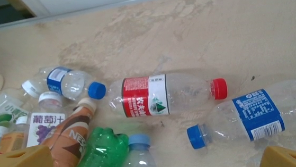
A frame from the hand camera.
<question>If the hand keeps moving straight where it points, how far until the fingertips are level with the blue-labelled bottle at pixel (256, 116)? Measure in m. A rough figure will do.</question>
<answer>approximately 0.13 metres</answer>
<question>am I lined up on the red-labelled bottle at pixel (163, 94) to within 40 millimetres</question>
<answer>no</answer>
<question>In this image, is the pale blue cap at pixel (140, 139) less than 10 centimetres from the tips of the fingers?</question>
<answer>no</answer>
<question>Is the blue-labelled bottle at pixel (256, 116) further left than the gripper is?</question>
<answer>no</answer>
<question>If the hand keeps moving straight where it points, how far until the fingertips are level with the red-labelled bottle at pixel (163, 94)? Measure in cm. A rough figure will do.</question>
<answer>approximately 19 centimetres</answer>
